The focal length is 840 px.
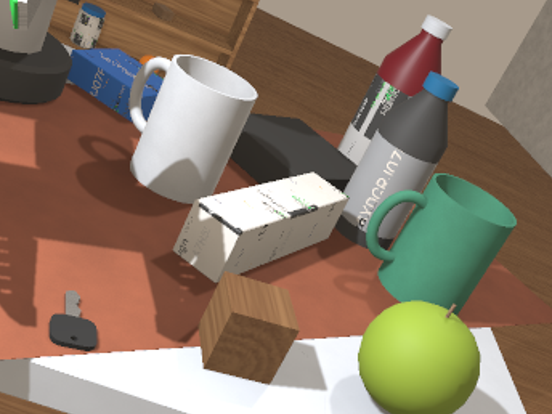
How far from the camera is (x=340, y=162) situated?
856 mm

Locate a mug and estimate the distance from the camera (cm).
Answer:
(440, 241), 68.5 cm

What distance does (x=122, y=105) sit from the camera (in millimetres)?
796

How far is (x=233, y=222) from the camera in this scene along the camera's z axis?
0.596 m

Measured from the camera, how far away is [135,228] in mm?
625

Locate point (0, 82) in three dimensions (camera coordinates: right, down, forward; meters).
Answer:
(-0.221, -0.099, 0.702)

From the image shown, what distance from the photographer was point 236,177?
0.792 m

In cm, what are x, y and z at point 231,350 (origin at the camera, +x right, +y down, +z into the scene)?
(-2.7, 8.7, 50.7)

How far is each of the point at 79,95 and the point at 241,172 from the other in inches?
6.45

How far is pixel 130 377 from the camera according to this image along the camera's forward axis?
1.557ft

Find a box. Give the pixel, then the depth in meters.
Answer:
(113, 79), 0.795 meters

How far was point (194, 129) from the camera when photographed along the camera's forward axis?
0.667 m

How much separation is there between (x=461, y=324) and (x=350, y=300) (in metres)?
0.145

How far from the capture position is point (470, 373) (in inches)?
20.66
